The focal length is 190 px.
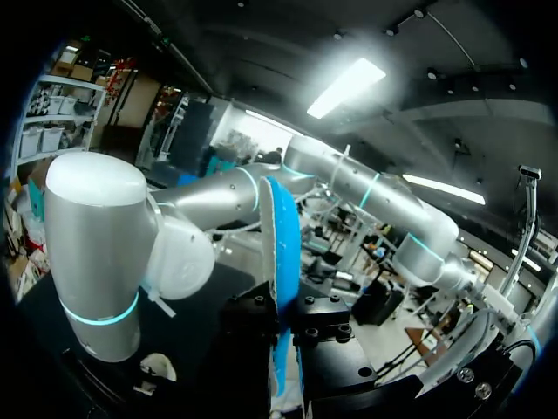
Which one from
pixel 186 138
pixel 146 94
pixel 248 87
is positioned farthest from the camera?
pixel 248 87

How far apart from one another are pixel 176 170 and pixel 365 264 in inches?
103.66

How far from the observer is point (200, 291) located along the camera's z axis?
551 mm

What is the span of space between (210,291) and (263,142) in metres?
4.43

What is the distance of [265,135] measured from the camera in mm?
4430

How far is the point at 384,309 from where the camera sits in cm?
177.5

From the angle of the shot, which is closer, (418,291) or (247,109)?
(418,291)

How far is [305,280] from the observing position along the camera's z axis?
221.6 centimetres

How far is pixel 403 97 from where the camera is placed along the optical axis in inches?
68.14

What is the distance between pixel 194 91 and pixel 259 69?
6.329 ft

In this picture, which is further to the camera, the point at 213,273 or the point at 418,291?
the point at 418,291

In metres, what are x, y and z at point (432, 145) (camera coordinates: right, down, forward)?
(2.637, -1.222, 2.296)

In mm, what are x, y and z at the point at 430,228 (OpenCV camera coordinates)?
(330, 31, 319)

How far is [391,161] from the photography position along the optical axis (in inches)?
167.38

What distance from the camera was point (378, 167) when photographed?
464.6 cm

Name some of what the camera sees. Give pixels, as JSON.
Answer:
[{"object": "insole", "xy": [281, 245]}]

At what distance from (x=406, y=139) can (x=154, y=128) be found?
5.11 meters

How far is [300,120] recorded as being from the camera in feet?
14.05
